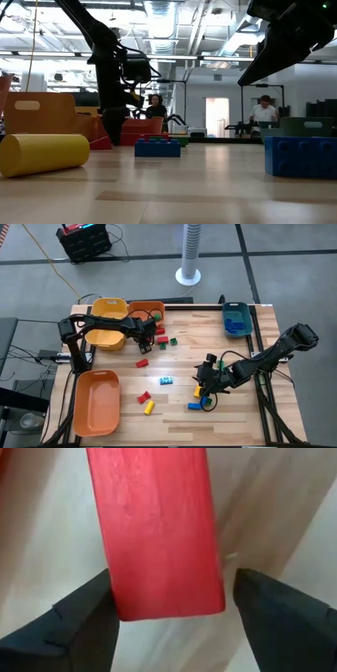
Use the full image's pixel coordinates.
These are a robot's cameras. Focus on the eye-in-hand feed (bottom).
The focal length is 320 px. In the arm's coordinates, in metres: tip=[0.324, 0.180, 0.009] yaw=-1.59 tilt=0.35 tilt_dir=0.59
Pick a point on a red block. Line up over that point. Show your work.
Red block: pixel (151, 494)
Where the gripper would land: (181, 582)
Error right in the image ≈ -0.004 m
Error up in the image ≈ 0.029 m
Image right, in the arm's axes = (cos(yaw), sin(yaw)) = (cos(-1.59), sin(-1.59)) = (-0.019, -1.000)
Image up, in the arm's axes = (-sin(yaw), cos(yaw)) = (1.000, -0.019)
Move = error right × image right + error up × image up = -0.004 × (-0.019, -1.000) + 0.029 × (1.000, -0.019) = (0.029, 0.003) m
New position = tip + move = (0.324, 0.180) + (0.029, 0.003) = (0.353, 0.183) m
Length of the move = √(0.029² + 0.003²) = 0.029 m
Already lined up (within 0.02 m)? 0.029 ≥ 0.02, so no
